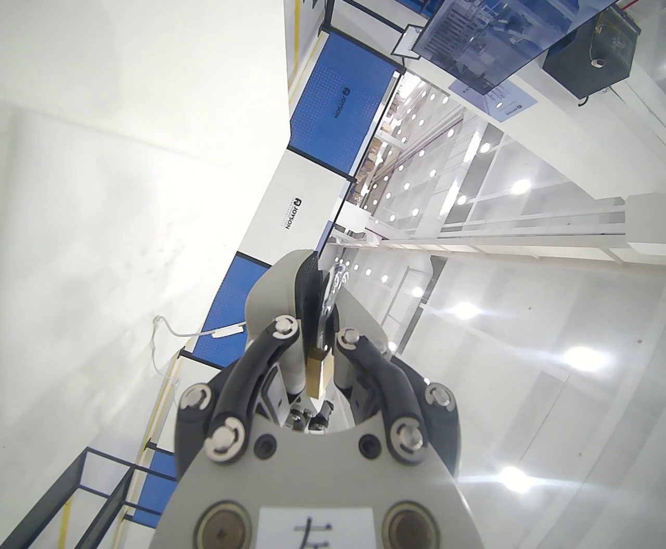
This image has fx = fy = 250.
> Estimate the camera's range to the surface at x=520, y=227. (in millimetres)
5359
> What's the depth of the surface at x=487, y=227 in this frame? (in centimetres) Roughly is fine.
601
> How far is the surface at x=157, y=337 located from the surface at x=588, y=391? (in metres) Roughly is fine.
5.95
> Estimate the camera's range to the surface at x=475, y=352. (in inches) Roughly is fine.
217
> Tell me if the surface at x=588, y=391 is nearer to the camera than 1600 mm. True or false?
False.
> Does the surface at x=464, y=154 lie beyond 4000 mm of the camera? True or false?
True.
